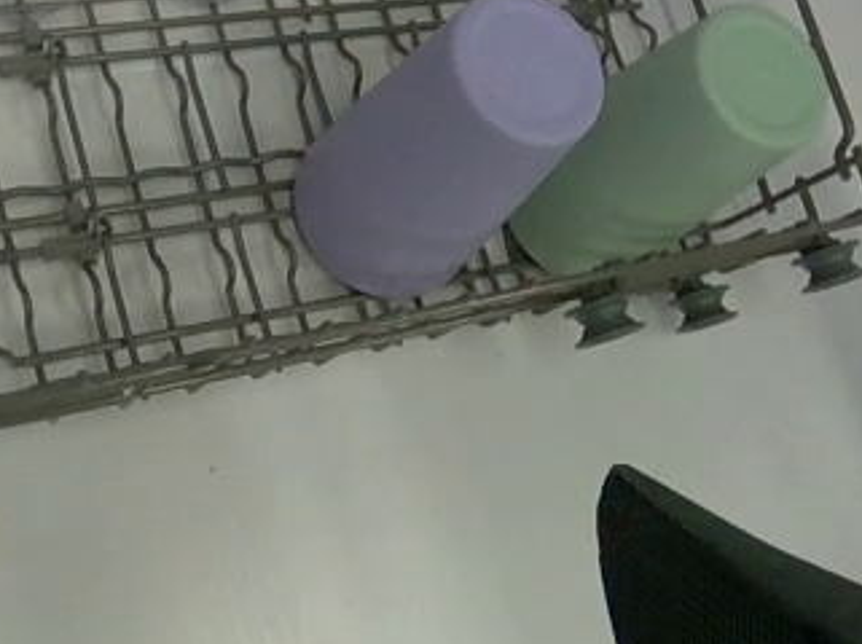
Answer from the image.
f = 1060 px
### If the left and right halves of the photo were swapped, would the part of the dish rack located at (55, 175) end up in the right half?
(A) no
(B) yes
B

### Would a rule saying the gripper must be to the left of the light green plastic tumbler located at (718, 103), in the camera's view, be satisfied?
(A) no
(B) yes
B

